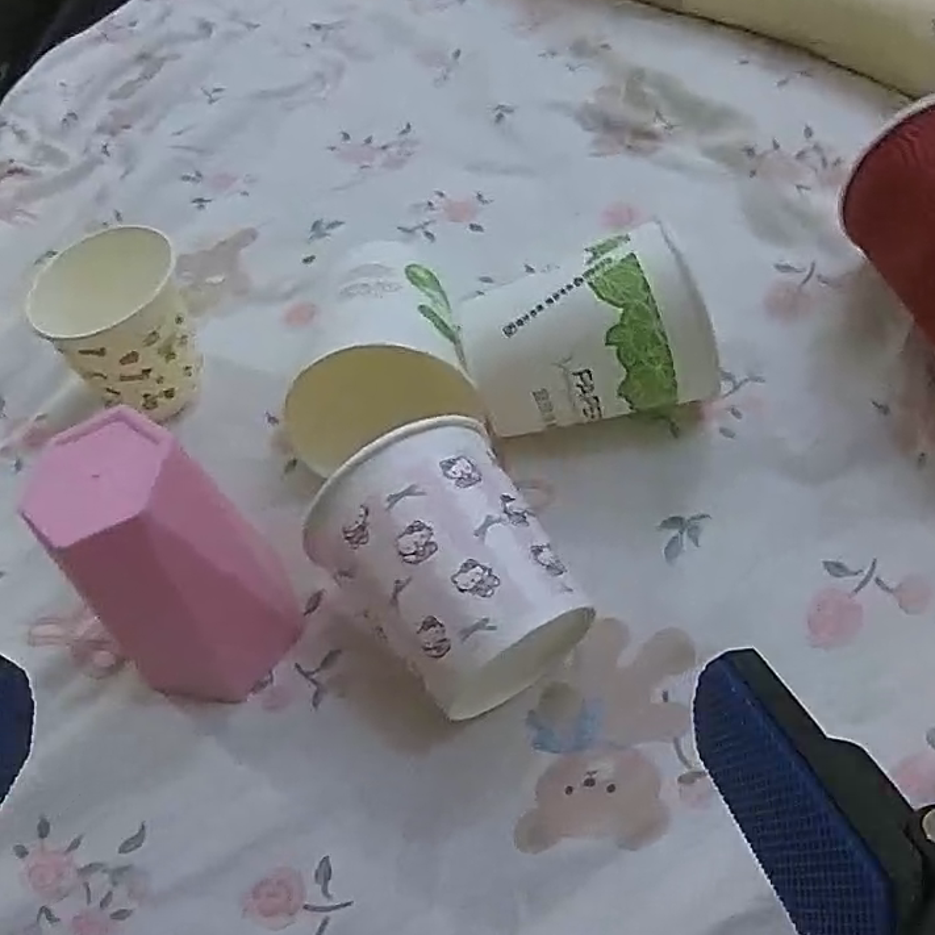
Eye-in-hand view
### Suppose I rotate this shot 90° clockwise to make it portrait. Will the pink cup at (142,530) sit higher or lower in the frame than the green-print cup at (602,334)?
higher

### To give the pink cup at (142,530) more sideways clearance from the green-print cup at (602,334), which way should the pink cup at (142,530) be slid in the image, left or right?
left

